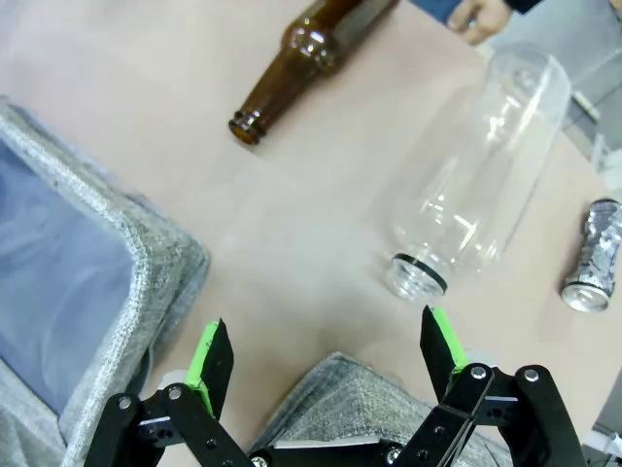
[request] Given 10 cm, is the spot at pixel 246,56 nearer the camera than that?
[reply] No.
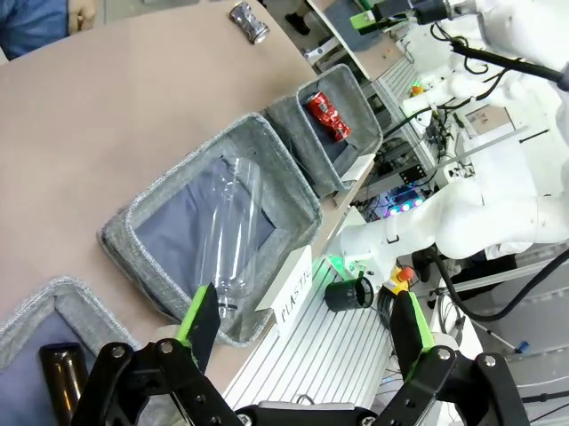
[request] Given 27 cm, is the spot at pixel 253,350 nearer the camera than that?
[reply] No.
